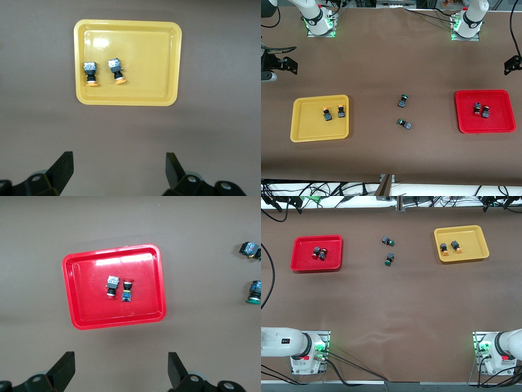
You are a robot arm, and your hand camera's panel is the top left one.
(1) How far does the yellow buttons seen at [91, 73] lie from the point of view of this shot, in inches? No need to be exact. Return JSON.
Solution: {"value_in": 20}
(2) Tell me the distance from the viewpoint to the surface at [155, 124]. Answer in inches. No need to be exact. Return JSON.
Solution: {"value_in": 22}
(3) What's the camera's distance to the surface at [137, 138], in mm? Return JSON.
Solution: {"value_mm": 576}
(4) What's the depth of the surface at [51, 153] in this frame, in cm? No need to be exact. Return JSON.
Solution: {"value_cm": 58}
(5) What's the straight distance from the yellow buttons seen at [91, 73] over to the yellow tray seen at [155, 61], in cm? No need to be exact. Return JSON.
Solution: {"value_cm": 21}
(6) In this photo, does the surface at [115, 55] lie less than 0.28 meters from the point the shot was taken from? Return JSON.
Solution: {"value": false}
